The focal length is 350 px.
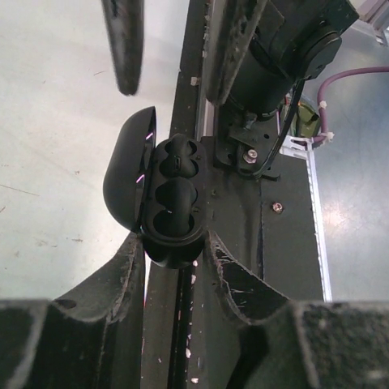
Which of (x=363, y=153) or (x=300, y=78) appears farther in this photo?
(x=363, y=153)

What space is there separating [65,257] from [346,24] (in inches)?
10.84

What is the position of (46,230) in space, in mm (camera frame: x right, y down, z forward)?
(-108, 26, 251)

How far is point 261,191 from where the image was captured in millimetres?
333

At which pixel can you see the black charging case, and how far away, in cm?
(171, 202), 12.6 cm

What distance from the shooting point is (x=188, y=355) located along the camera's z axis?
9.55 inches

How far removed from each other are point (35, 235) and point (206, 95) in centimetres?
19.8

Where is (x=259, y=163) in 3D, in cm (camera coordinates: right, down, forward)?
(6.2, -2.9, 33.9)

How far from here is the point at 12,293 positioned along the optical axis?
0.224m

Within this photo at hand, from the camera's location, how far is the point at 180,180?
13.1 cm

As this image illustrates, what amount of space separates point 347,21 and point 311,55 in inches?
1.50

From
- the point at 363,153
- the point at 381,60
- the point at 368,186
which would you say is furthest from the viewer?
the point at 381,60

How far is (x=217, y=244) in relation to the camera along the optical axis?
125 mm

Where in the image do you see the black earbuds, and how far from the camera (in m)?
(179,158), 0.139 m

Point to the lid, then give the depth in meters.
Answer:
(125,170), 0.126 meters

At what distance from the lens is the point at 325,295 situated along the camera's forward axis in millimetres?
305

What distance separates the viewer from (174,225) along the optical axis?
0.403ft

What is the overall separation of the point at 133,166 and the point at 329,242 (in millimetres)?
263

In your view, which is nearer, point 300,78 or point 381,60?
point 300,78

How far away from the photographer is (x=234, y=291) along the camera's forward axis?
3.29 inches
